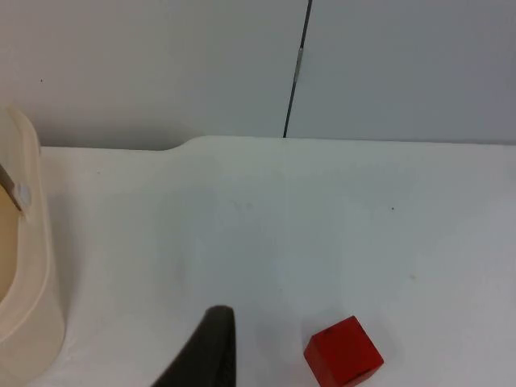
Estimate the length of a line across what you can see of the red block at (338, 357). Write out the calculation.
Actual size ≈ 6.5 cm
Opposite edges: (313, 372), (370, 340)
Apparent size = √((370 − 313)² + (372 − 340)²) = 65 px
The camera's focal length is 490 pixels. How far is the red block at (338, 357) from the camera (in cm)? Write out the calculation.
Depth = focal length × actual size ÷ apparent size = 490 × 6.5 ÷ 65 = 49.0 cm
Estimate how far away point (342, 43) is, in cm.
55.2
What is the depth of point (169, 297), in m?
0.523
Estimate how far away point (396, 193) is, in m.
0.635
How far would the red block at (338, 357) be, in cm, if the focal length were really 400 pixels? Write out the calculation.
Depth = focal length × actual size ÷ apparent size = 400 × 6.5 ÷ 65 = 40.0 cm
